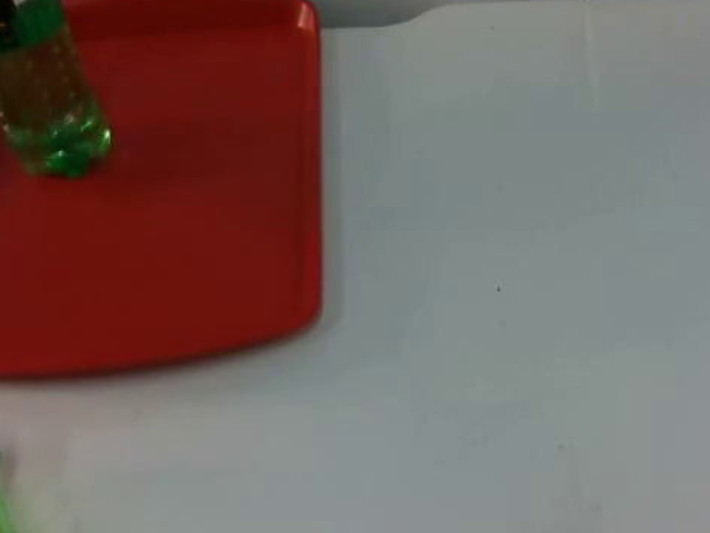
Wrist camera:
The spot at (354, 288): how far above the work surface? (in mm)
approx. 0mm
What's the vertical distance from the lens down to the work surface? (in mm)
approx. 386mm
